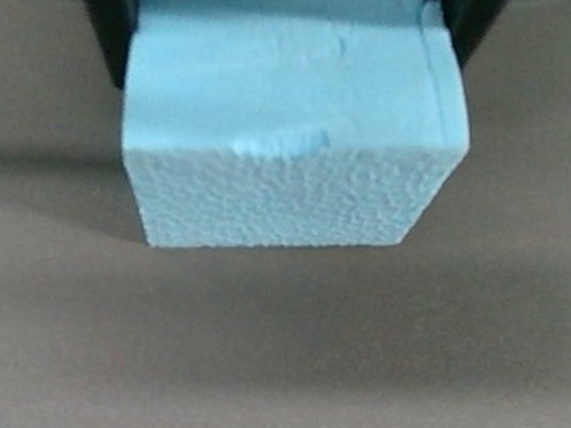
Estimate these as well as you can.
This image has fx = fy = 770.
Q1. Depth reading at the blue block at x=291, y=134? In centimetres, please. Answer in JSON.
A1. {"estimate_cm": 12.9}

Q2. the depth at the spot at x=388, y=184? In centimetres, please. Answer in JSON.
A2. {"estimate_cm": 14.3}

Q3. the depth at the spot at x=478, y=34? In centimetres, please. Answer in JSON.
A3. {"estimate_cm": 14.4}

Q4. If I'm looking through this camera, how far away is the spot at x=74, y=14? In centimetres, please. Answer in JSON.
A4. {"estimate_cm": 19.9}

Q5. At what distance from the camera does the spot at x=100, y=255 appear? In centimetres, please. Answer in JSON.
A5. {"estimate_cm": 17.7}

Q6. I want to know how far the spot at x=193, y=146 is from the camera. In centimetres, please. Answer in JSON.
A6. {"estimate_cm": 12.7}

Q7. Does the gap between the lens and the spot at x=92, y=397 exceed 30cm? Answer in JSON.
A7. {"estimate": false}

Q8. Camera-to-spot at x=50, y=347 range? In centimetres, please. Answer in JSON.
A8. {"estimate_cm": 16.7}

